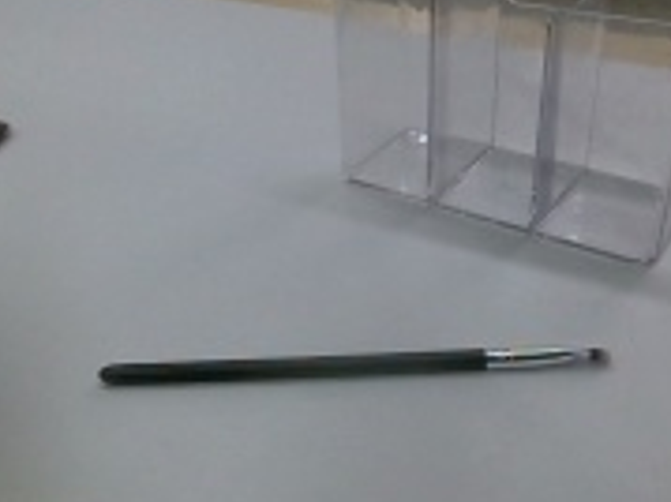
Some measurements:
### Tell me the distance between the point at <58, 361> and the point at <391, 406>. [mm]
Roughly 105 millimeters.

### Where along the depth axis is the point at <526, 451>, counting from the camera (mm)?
Roughly 216 millimeters.

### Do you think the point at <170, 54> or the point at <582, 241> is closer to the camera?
The point at <582, 241>.

